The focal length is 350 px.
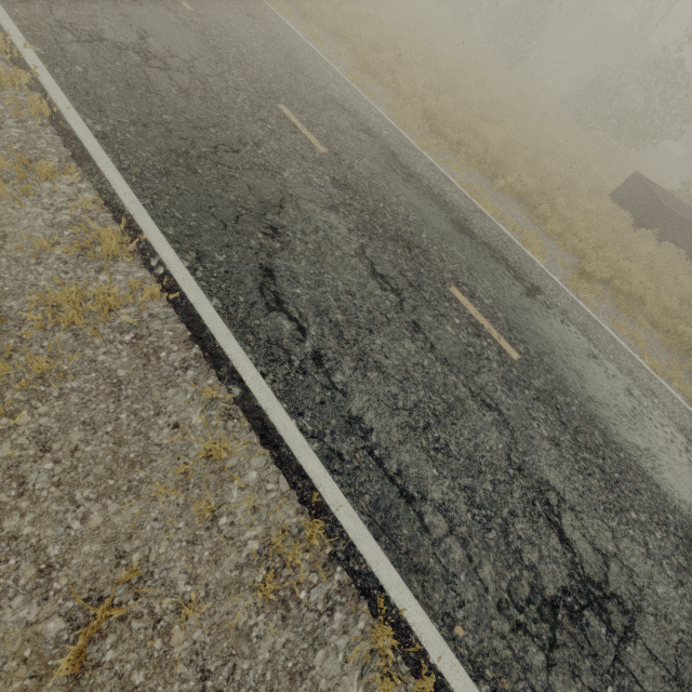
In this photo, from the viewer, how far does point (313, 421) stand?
137 inches

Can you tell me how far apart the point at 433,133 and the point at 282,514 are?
37.1 feet

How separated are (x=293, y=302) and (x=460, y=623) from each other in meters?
3.56

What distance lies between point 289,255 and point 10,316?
113 inches

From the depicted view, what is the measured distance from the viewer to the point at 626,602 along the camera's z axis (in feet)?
12.0

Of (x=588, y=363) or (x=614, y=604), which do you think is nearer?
(x=614, y=604)

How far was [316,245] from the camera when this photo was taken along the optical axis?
490 cm

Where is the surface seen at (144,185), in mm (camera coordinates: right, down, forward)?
(-2532, -2016, 4344)

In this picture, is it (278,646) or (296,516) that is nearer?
(278,646)

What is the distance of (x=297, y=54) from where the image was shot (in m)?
8.91

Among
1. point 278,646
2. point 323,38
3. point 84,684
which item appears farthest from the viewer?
point 323,38

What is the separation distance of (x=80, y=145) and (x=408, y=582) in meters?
6.14

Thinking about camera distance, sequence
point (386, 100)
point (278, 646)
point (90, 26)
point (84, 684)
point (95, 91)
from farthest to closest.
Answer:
point (386, 100)
point (90, 26)
point (95, 91)
point (278, 646)
point (84, 684)

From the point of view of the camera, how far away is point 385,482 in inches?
134

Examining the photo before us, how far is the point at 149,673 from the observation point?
2.24 metres

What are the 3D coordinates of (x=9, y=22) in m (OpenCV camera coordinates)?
(-4.95, -4.76, 5.09)

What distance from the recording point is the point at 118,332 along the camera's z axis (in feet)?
11.1

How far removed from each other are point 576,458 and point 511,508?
150cm

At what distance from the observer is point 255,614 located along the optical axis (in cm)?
262

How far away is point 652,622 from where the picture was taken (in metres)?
3.66

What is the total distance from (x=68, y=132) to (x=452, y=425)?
19.8 ft

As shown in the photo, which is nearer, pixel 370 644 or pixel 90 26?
pixel 370 644

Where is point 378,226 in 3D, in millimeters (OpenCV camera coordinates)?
(551, -1998, 5785)
